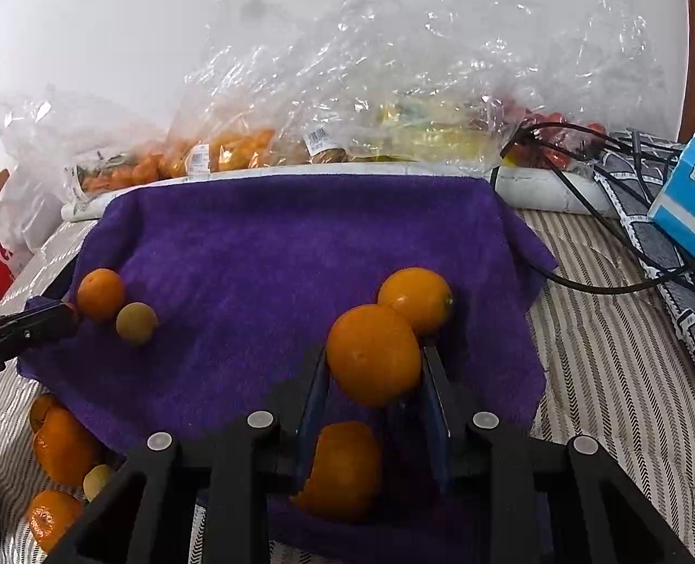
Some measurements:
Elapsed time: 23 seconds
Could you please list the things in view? Gripper, orange fruits, small brownish round fruits, purple cloth, plastic bags, black cables, striped fabric, blue object
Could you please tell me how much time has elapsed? 23 seconds
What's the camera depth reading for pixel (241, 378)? 159 millimetres
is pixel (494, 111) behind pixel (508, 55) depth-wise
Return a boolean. false
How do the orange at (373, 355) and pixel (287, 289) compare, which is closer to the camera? the orange at (373, 355)
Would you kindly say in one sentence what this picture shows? The picture shows a robotic gripper holding an orange fruit over a purple cloth, with other fruit and clear plastic bags nearby.
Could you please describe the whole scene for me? A black gripper holds a round orange fruit above a purple cloth spread on a striped surface, with more fruit lying on and around the cloth. Behind it are clear plastic bags of produce against a pale wall. Black cables and part of a blue object are on the right.
